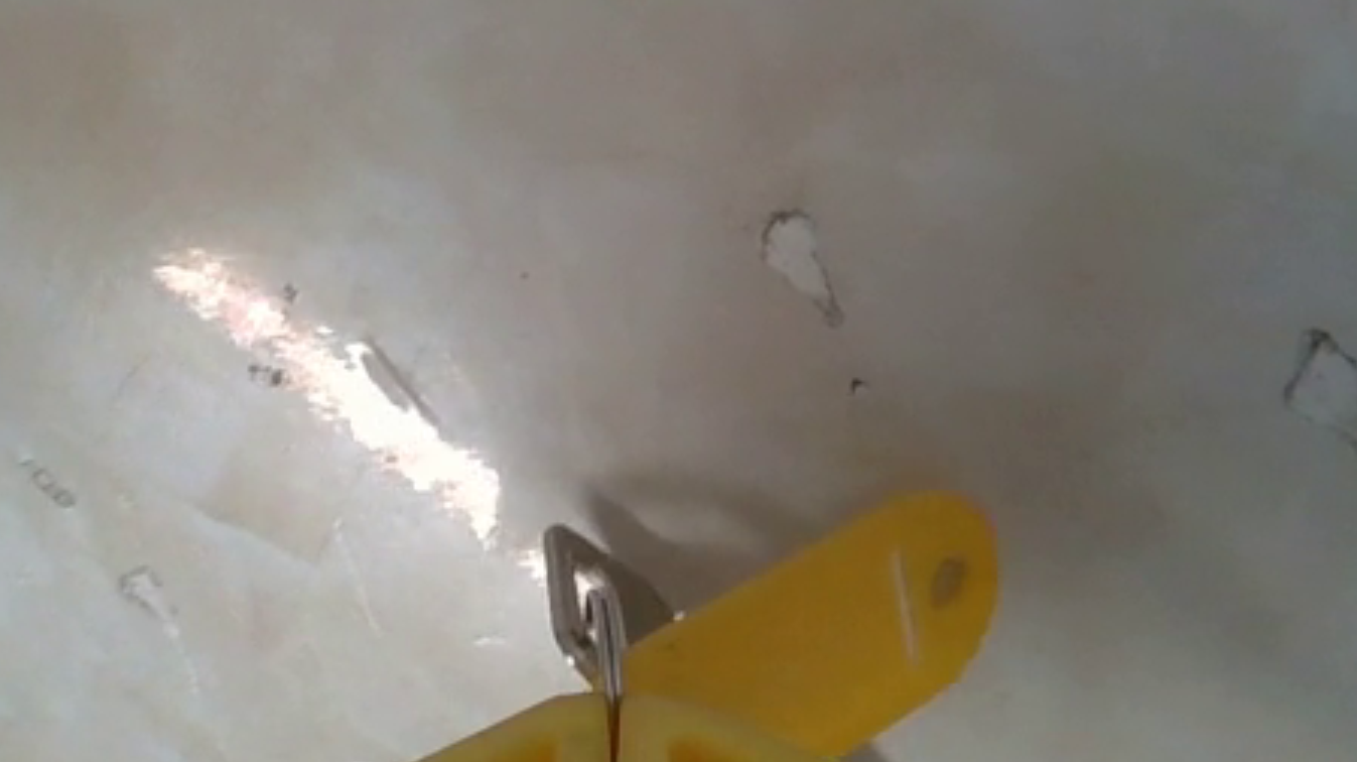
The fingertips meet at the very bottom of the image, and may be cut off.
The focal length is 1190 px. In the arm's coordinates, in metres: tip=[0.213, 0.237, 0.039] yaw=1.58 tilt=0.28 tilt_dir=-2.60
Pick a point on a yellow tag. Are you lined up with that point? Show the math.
Yellow tag: pixel (823, 651)
Where the gripper would land: (653, 611)
Offset right in the picture ≈ 0.017 m
Offset up in the picture ≈ -0.002 m
Picture right, in the arm's axes = (cos(yaw), sin(yaw)) = (cos(1.58), sin(1.58)) = (-0.009, 1.000)
Picture up, in the arm's axes = (-sin(yaw), cos(yaw)) = (-1.000, -0.009)
Move = offset right * picture right + offset up * picture up = 0.017 * (-0.009, 1.000) + (-0.002) * (-1.000, -0.009) = (0.002, 0.017) m
Goal = tip + move = (0.213, 0.237) + (0.002, 0.017) = (0.215, 0.254) m
Length of the move = sqrt(0.002^2 + 0.017^2) = 0.017 m
Lined up (within 0.02 m)? 0.017 < 0.02, so yes
